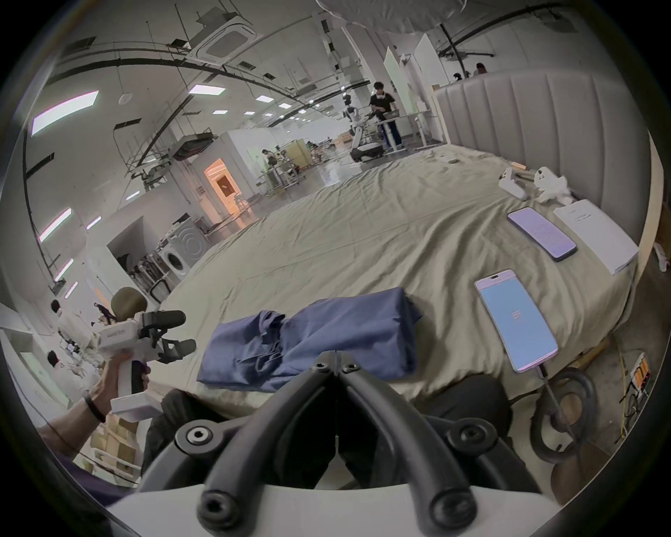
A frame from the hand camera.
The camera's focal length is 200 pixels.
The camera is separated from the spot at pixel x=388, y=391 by 6.8 centimetres.
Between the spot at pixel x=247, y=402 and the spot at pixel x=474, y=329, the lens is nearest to the spot at pixel x=474, y=329.
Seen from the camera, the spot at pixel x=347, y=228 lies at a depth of 57.3 centimetres.
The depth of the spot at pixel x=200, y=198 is 625.9 centimetres.
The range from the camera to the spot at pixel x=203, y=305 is 61.9 centimetres.
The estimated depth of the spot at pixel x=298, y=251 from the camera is 59.2 centimetres.
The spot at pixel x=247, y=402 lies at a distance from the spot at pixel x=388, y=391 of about 31.4 centimetres.
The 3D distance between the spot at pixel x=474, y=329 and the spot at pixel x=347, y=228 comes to 43.9 centimetres.
